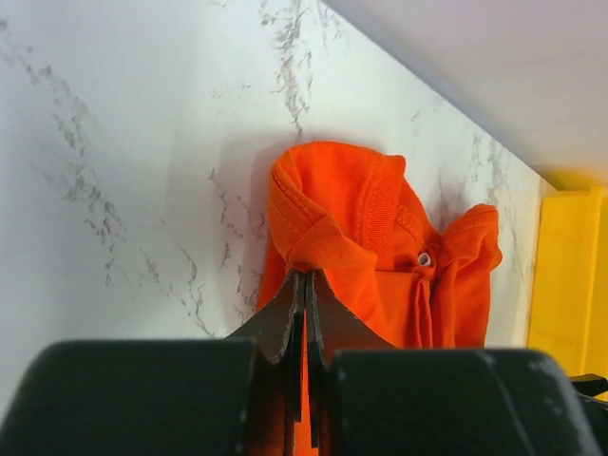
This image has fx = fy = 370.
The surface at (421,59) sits 9.5 in from the camera.
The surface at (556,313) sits 17.8 in from the camera.
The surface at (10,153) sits 4.2 in from the camera.
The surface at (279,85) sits 6.7 in from the camera.
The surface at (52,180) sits 4.5 in from the camera.
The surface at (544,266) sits 18.2 in from the camera.
